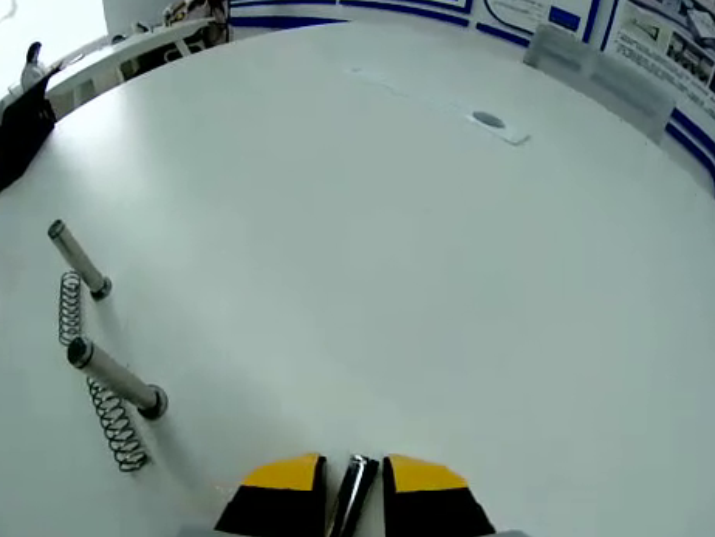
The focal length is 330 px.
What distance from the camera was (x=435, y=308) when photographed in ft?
0.537

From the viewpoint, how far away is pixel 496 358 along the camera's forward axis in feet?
0.482

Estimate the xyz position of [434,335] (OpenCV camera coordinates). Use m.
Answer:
(0.037, 0.032, 0.154)

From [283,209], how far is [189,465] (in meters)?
0.157

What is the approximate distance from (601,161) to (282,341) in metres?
0.430

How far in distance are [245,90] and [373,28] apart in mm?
614

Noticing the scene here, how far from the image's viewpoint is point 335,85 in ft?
1.197

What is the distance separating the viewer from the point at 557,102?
0.464 meters

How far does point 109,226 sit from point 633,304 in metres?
0.396

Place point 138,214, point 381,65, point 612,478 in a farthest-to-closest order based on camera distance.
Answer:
1. point 381,65
2. point 138,214
3. point 612,478

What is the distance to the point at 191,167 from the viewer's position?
0.240m

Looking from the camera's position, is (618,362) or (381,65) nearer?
(618,362)

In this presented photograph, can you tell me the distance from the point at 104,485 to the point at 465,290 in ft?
0.699

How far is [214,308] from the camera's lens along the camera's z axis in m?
0.157

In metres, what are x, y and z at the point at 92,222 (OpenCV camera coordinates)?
(-0.215, -0.045, 0.200)

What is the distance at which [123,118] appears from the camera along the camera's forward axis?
0.341 meters

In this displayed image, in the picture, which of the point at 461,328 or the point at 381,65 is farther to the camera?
the point at 381,65

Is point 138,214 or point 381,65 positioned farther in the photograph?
point 381,65

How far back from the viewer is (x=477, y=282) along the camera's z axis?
0.177 m

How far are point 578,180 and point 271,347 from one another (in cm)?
32.3

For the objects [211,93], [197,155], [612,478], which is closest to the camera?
[612,478]

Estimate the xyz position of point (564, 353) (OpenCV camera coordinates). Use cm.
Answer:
(11.4, 4.4, 14.9)

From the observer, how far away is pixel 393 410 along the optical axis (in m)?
0.129
